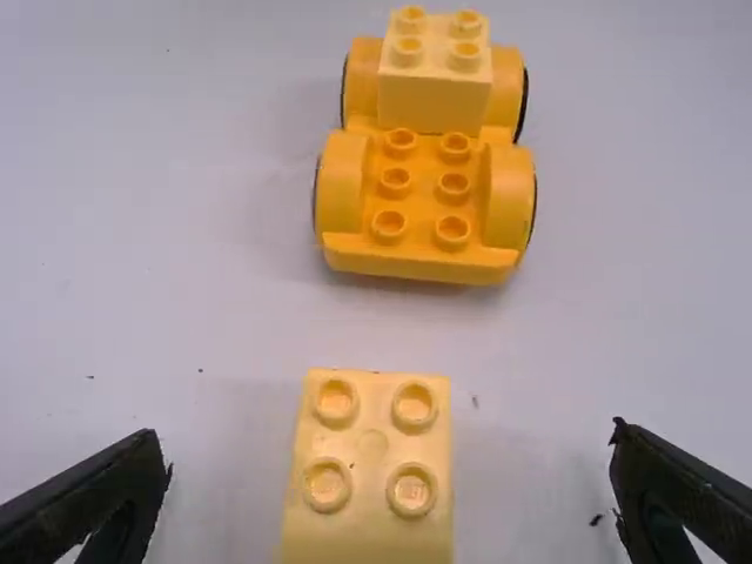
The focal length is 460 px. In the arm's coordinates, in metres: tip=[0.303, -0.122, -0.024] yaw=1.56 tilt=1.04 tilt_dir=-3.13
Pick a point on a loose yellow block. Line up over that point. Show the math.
Loose yellow block: pixel (370, 530)
Where the gripper would land: (388, 452)
Gap right in the image: about -0.004 m
Gap up in the image: about -0.015 m
Image right, in the arm's axes = (cos(yaw), sin(yaw)) = (cos(1.56), sin(1.56)) = (0.011, 1.000)
Image up, in the arm's axes = (-sin(yaw), cos(yaw)) = (-1.000, 0.011)
Move = gap right * image right + gap up * image up = -0.004 * (0.011, 1.000) + (-0.015) * (-1.000, 0.011) = (0.015, -0.004) m
Goal = tip + move = (0.303, -0.122) + (0.015, -0.004) = (0.318, -0.126) m
Length of the move = sqrt(0.015^2 + (-0.004)^2) = 0.016 m
Lined up to begin with (within 0.02 m)? 0.016 < 0.02, so yes
